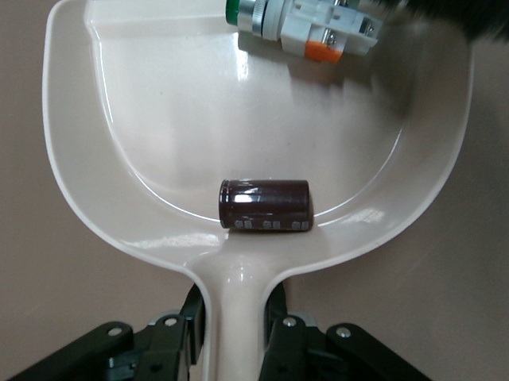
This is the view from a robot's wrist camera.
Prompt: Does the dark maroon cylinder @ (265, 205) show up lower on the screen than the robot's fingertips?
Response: No.

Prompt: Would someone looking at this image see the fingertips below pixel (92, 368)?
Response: No.

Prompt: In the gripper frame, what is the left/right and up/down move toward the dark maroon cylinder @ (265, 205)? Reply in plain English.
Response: In gripper coordinates, pointing the fingers straight at the dark maroon cylinder @ (265, 205) calls for a shift of 1.5 cm to the right and 5.4 cm up.

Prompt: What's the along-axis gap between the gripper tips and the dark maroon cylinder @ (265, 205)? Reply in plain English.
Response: In the pointing direction, the distance still to close between the jaws and the dark maroon cylinder @ (265, 205) is 2.1 cm.

